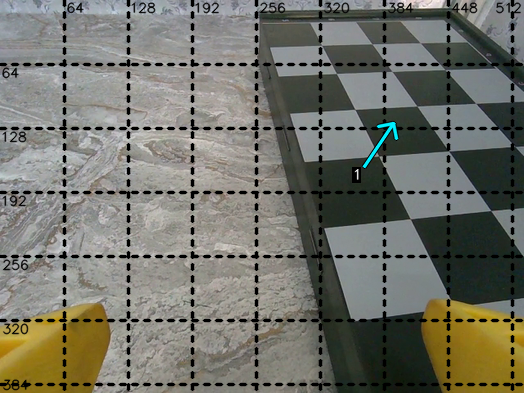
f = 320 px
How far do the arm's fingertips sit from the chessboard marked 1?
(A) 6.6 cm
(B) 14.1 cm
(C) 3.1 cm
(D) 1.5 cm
(B)
